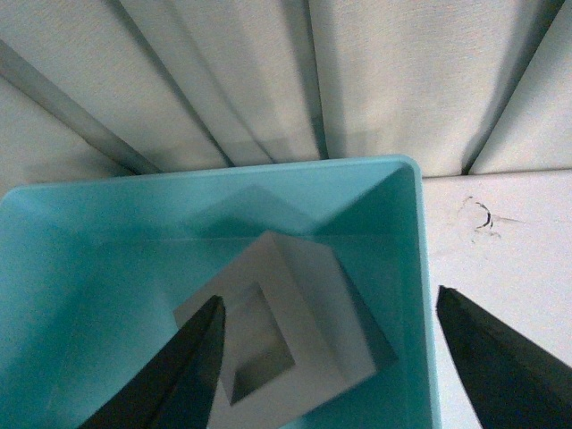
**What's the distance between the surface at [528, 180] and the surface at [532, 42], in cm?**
Just about 14.2 cm.

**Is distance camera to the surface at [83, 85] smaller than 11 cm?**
No

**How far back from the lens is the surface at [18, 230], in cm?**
Maybe 29.5 cm.

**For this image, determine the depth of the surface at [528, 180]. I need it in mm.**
Close to 291 mm.

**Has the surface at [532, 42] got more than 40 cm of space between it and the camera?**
No

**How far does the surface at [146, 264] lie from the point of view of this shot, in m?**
Somewhere near 0.352 m.

